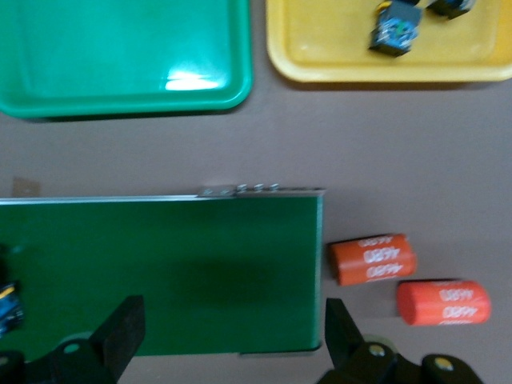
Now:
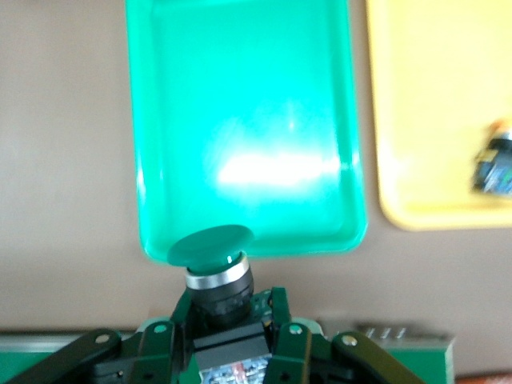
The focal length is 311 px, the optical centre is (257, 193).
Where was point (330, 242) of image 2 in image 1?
[213, 97]
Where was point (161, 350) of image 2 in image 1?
on the gripper
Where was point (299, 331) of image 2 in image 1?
on the gripper
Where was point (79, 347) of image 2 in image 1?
on the gripper
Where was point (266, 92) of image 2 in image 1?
out of view
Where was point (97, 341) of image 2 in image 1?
on the gripper
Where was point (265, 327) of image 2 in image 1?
moved
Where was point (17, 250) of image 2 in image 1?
out of view
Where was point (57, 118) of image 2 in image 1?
out of view
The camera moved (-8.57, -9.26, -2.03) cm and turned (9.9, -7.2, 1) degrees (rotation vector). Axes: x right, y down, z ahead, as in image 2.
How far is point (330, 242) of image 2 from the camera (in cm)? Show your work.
In image 1: (213, 97)
Lens distortion: small
Corrected for the turn = (213, 97) rotated by (-9.9, 7.2, -1) degrees = (252, 155)
Shift in y = 155 - 242 = -87 px
Pixels from centre = 155 - 193 = -38 px
Depth = (focal length * move down - pixels from centre * move ahead) / shift = (311 * (-9.26) - (-38) * (-2.03)) / (-87) = (-2879.86 - 77.14) / (-87) = -2957 / (-87) = 34.0 cm
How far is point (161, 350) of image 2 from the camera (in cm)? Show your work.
In image 1: it moves with the camera, so can't triangulate
Estimated depth: about 10.2 cm
